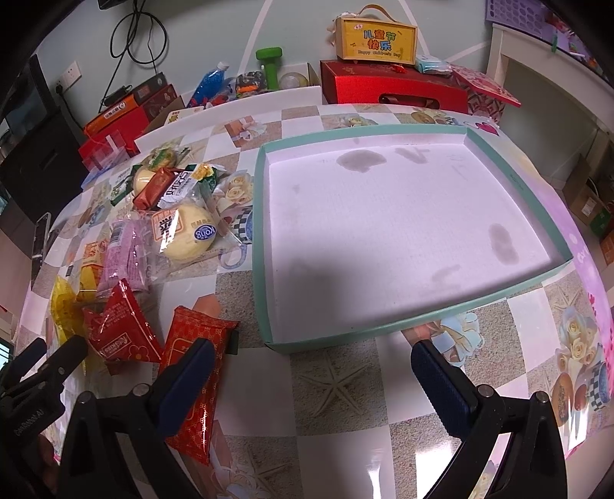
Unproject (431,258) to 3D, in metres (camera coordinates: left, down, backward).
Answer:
(-0.099, -0.010, -0.175)

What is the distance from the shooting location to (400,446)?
114 millimetres

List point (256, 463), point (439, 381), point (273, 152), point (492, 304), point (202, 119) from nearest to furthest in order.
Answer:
point (439, 381)
point (256, 463)
point (492, 304)
point (273, 152)
point (202, 119)

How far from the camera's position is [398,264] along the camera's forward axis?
0.582ft

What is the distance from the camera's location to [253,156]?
28.3cm

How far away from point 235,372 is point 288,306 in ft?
0.207

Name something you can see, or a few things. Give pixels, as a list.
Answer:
- tray [453,303]

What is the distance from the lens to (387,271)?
17.6 centimetres

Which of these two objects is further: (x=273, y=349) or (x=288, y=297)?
(x=288, y=297)

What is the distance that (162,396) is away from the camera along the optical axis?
60 mm

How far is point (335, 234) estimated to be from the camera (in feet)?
0.653

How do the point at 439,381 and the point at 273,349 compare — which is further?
the point at 273,349

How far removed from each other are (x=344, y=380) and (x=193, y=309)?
13.2cm

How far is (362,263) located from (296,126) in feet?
0.813

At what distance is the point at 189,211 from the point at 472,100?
2.300 feet

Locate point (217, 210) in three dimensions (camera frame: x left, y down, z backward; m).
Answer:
(0.098, -0.062, -0.228)

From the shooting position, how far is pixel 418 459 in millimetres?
106

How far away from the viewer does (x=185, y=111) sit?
1.373ft
